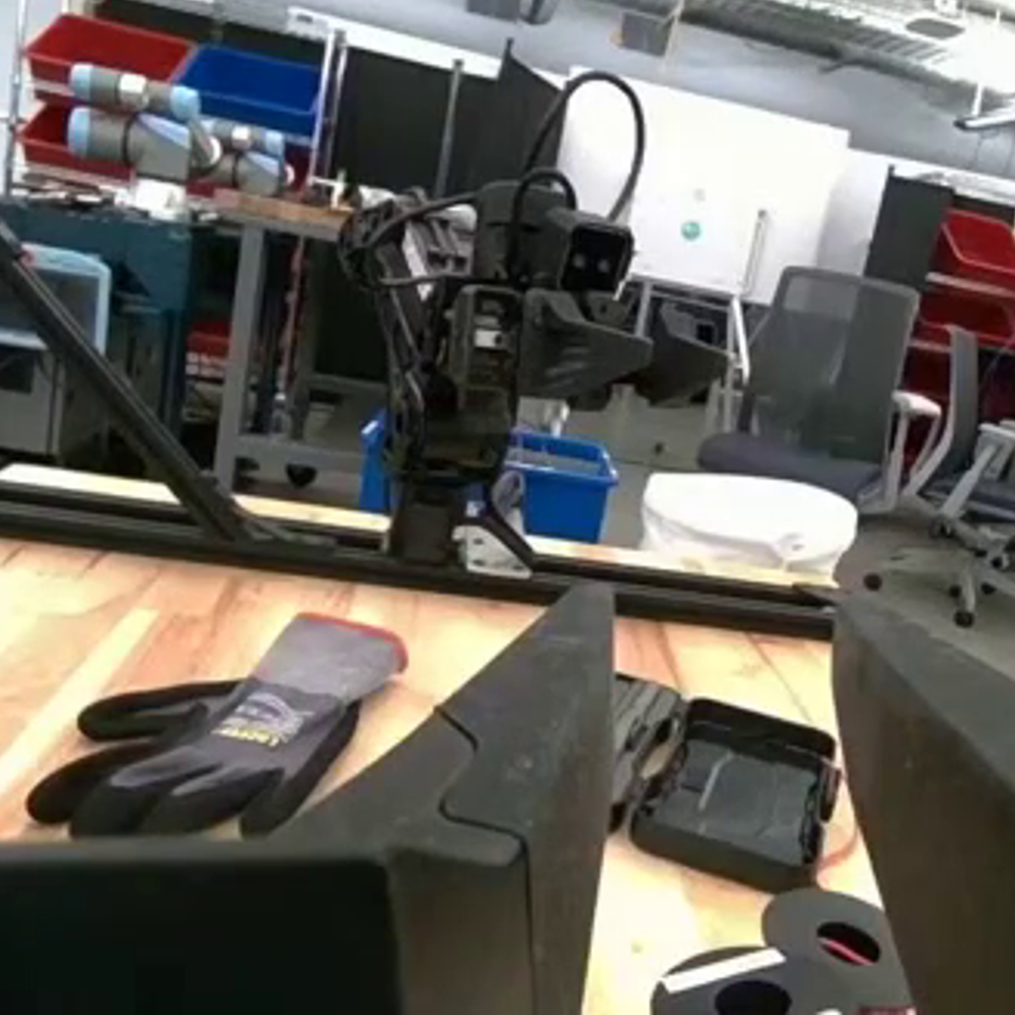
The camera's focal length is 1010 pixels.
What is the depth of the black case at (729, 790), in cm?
53.6
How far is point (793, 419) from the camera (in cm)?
327.4
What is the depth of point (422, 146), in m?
3.595
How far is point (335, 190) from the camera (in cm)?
279.5
